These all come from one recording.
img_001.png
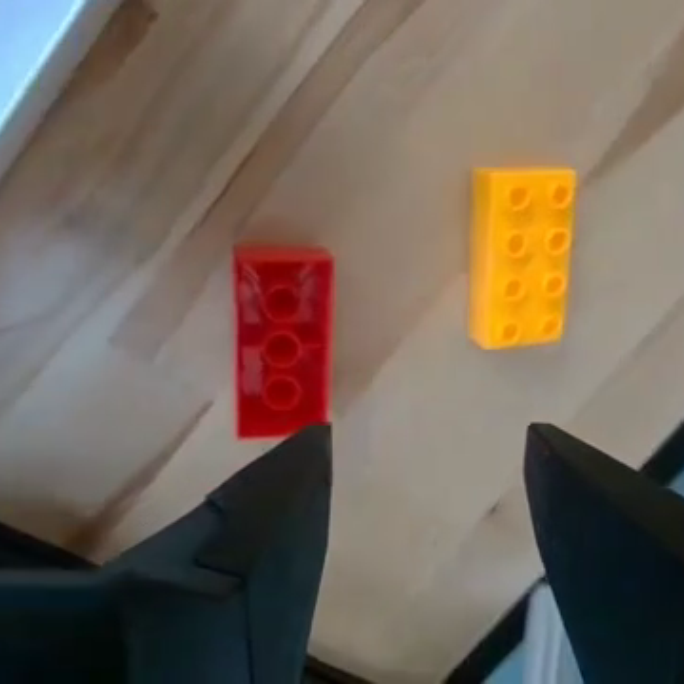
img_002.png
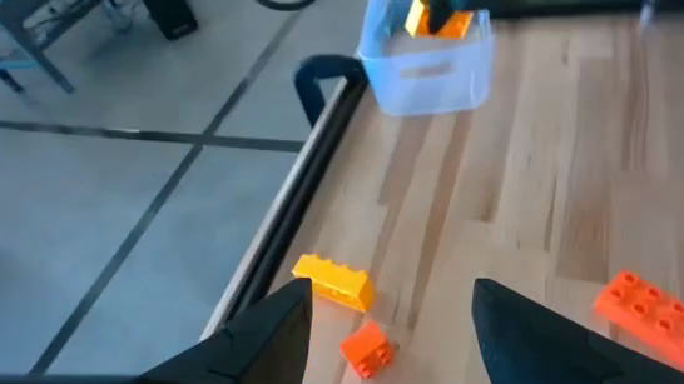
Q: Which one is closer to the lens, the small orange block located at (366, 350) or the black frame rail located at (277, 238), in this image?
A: the small orange block
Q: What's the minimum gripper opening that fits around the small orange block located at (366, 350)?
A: 3.2 centimeters
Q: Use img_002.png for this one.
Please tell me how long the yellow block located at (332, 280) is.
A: 7.2 centimeters
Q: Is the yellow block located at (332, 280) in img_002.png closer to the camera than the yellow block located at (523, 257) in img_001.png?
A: no
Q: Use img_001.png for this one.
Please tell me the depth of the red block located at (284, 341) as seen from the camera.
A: 21.4 centimeters
